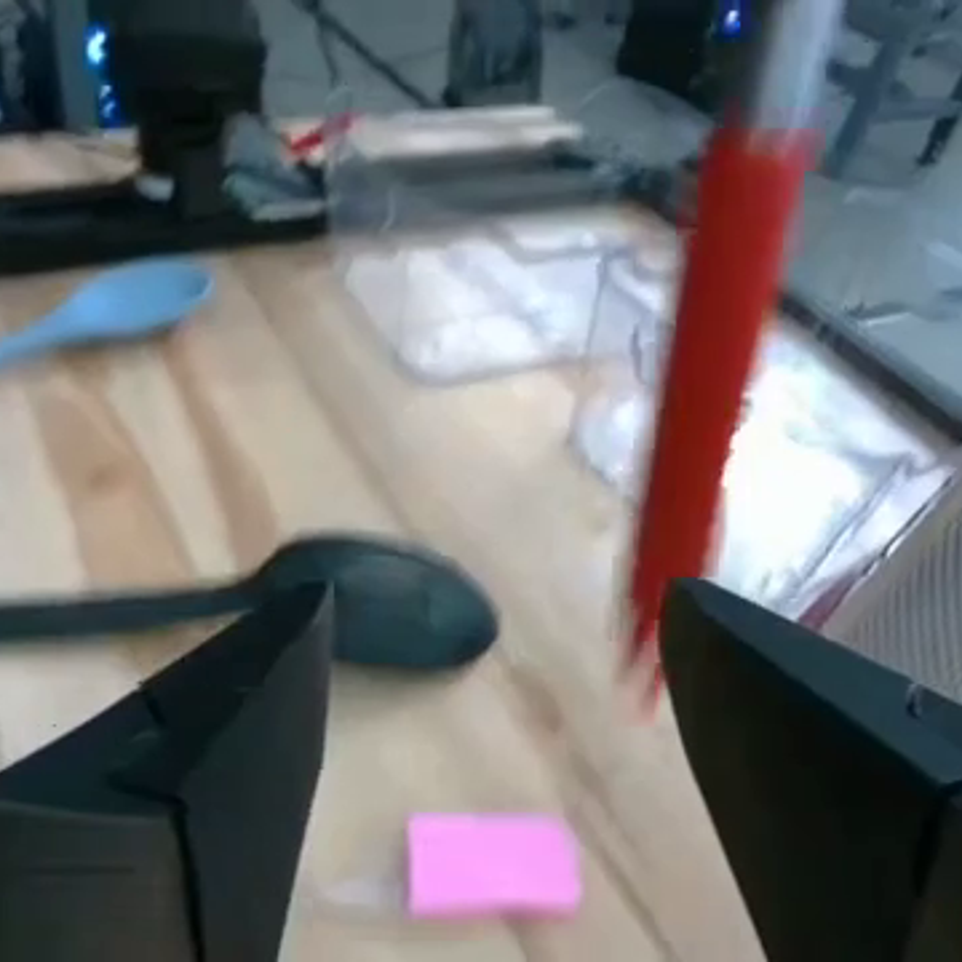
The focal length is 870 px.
Compute the distance along the gripper's forward axis from the finger tips to the pink block. I need it in cm. Return JSON.
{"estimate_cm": 13.6}
For the tool to point directly at the pink block, does it move up or down in the camera picture? Return JSON.
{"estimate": "down"}
